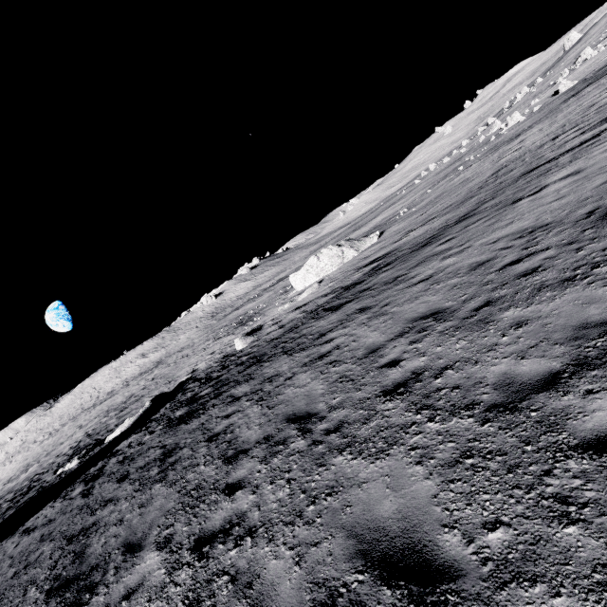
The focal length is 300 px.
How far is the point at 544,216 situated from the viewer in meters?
9.02

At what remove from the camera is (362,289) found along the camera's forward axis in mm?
14852

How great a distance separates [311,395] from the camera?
7645 millimetres

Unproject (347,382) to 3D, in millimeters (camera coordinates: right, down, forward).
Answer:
(1043, 1873, 7180)

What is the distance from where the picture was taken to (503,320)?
18.6 ft

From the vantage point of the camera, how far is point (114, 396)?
50.6 meters

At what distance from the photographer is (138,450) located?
1214 centimetres

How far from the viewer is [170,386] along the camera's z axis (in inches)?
1032

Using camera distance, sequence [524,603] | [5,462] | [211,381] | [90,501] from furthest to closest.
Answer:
[5,462]
[211,381]
[90,501]
[524,603]

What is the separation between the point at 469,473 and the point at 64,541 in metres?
10.5

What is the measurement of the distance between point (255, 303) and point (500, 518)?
4459 cm

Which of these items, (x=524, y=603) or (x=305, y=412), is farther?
(x=305, y=412)

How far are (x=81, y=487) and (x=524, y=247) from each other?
17533 mm

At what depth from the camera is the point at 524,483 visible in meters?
3.00

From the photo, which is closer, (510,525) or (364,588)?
(510,525)

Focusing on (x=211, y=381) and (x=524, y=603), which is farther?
(x=211, y=381)

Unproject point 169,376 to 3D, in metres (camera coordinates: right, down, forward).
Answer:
(-14.81, 8.01, 33.50)

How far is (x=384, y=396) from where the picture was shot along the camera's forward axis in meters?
5.76

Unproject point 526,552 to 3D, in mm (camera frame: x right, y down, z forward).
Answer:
(1851, 2064, 2516)

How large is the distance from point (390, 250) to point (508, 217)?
9.16 metres

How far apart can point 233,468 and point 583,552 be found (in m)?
5.86

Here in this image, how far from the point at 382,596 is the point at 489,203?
53.3 feet

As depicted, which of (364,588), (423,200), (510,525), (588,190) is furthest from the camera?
(423,200)
